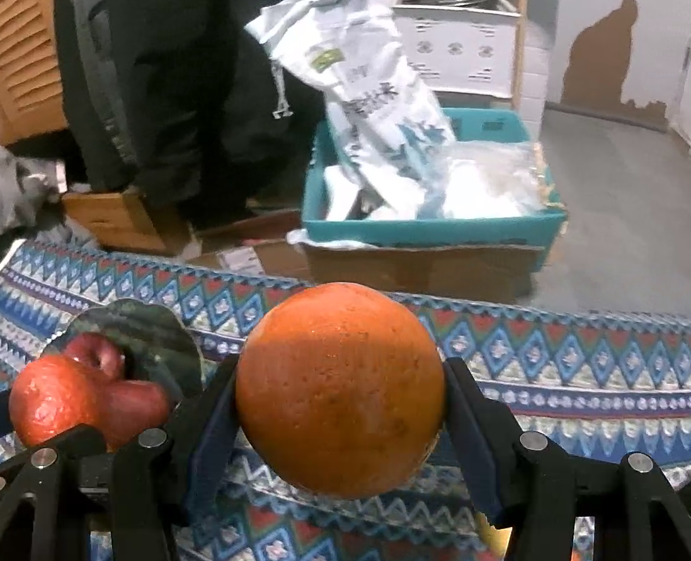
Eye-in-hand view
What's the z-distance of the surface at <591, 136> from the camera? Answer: 1206 mm
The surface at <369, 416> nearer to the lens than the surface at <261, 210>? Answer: yes
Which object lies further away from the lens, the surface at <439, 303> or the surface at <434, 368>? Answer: the surface at <439, 303>
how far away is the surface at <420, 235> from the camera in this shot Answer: 486 mm
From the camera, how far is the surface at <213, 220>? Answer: 867 mm
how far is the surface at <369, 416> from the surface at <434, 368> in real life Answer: 23 mm
